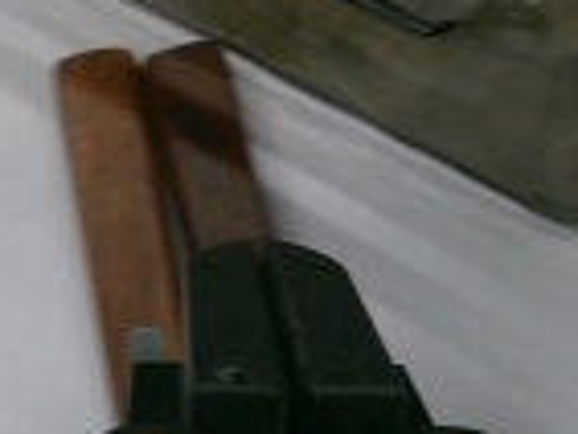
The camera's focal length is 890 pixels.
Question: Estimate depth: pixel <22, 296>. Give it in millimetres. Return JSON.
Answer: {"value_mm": 150}

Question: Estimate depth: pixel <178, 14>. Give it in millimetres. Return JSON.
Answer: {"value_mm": 175}

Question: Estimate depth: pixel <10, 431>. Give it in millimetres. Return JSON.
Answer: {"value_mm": 140}

